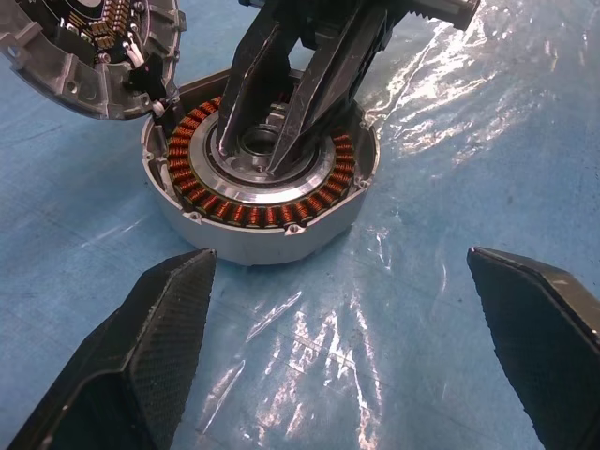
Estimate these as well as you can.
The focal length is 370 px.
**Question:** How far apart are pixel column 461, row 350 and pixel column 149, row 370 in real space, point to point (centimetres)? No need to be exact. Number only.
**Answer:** 11

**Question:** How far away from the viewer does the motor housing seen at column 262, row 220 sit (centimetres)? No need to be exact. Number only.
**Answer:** 13

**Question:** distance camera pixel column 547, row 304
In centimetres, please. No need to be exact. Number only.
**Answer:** 7

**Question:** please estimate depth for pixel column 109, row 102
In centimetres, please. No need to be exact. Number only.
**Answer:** 12

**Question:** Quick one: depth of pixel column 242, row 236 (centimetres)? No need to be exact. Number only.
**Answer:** 12

